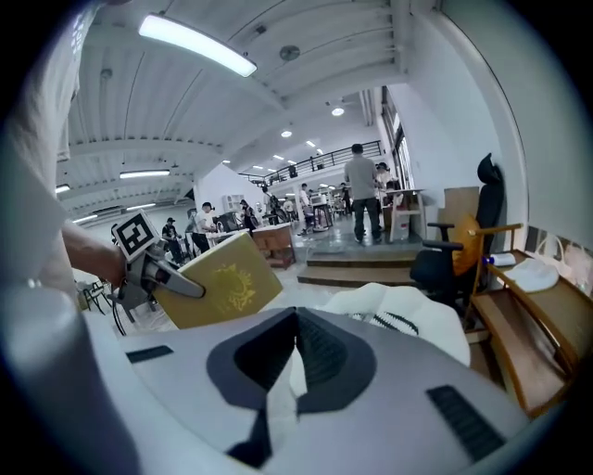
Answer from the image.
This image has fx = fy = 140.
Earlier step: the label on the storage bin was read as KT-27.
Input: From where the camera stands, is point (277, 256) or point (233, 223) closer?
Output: Point (277, 256).
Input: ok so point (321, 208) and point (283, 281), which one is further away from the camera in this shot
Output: Point (321, 208).
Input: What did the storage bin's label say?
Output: KT-27
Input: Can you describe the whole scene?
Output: A large white room with a ribbed ceiling and bright lights has several people standing and working in the background, some near a raised floor reached by steps. On the right are a dark office chair and a wooden-framed chair with a white item on it. In the foreground, an arm on the left reaches in with a gripper that holds a gold, box-like or book-like item.
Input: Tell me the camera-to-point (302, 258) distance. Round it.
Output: Around 9 feet.
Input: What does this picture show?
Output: It shows a wide, fisheye view of a busy white indoor workspace, with a gripper at the bottom and another gripper on the left holding a flat gold-coloured item.
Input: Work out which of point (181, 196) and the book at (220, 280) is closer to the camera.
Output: The book at (220, 280).
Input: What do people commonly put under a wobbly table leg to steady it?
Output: A folded piece of paper or card
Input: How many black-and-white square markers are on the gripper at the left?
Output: There is one marker visible on it.
